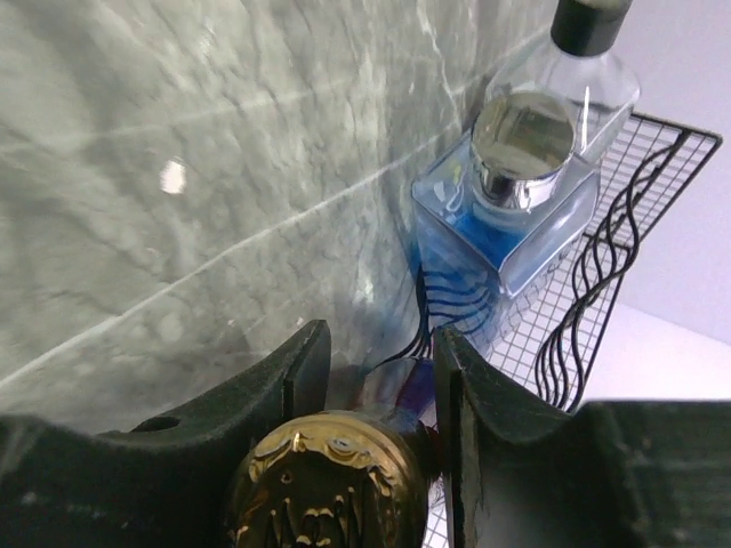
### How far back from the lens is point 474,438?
7 centimetres

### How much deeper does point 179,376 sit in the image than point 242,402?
5 centimetres

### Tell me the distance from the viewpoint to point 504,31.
31 centimetres

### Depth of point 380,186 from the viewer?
22 centimetres

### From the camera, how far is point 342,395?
29 centimetres

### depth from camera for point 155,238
11 centimetres

